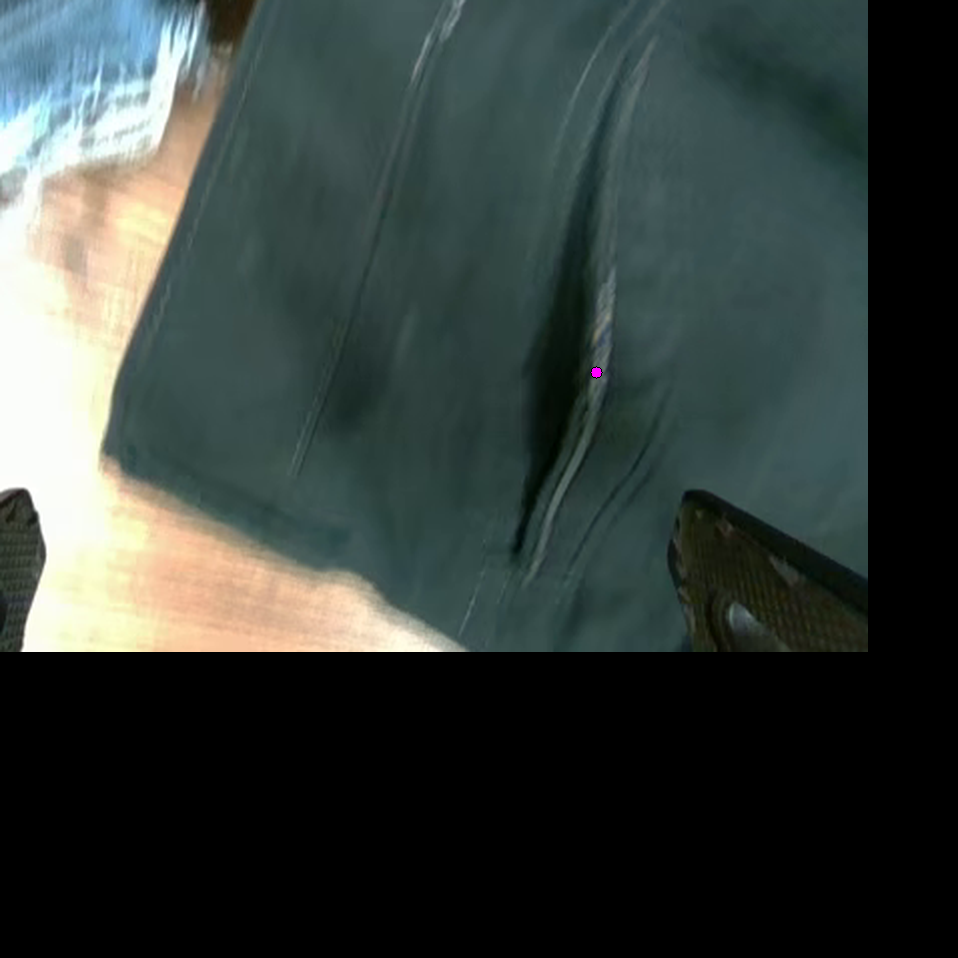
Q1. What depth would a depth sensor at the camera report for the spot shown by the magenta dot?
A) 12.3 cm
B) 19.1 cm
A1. B

